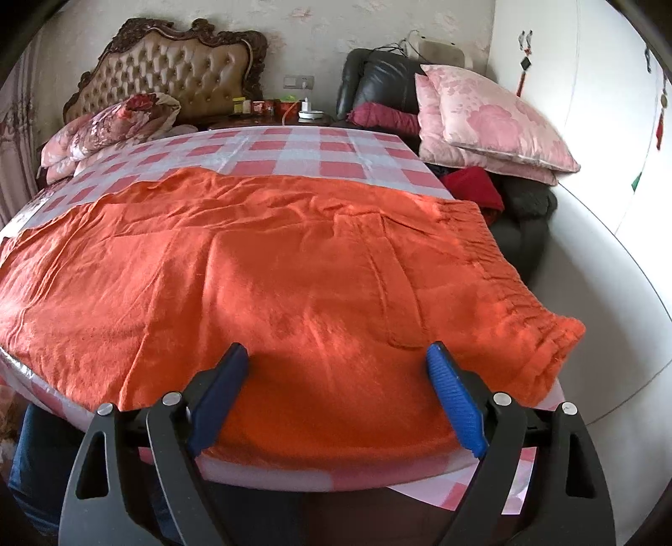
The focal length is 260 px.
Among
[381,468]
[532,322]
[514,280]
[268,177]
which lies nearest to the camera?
[381,468]

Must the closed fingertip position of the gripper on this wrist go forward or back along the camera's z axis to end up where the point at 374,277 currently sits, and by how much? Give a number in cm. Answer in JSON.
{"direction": "forward", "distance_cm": 2.2}

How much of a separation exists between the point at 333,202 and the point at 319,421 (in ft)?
0.551

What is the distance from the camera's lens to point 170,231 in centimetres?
17.0

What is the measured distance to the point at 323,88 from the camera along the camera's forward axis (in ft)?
3.912

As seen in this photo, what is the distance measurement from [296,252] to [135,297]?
108mm

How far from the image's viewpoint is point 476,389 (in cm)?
7.5

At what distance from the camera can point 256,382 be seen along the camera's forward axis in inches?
4.04

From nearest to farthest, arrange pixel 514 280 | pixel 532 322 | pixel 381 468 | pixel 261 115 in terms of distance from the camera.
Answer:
pixel 381 468
pixel 532 322
pixel 514 280
pixel 261 115

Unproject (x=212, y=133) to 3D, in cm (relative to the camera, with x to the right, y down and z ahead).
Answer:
(-27.0, -31.4, 44.6)

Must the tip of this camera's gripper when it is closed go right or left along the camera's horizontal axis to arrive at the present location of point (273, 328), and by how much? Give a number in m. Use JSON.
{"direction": "left", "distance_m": 0.032}

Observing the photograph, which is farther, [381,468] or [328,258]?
[328,258]

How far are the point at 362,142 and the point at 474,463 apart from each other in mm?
477

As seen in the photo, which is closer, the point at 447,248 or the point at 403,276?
the point at 403,276

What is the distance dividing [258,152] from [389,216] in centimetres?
25.7

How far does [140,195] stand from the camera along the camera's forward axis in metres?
0.220

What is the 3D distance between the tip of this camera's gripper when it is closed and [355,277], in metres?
0.044

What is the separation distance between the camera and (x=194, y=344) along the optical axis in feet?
0.363

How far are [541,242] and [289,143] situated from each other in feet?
2.815

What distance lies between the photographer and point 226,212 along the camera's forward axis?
192mm

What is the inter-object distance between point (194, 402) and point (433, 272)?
0.147 m

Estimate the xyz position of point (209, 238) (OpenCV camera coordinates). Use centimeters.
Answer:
(-8.8, -2.9, 16.1)

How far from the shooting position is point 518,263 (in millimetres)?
726

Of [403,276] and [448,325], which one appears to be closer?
[448,325]

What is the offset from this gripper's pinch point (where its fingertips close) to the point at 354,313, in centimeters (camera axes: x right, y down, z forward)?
(0.7, -2.0, 0.0)

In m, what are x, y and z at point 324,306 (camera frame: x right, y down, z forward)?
(-0.007, 0.013, 0.129)

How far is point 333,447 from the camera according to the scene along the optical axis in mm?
87
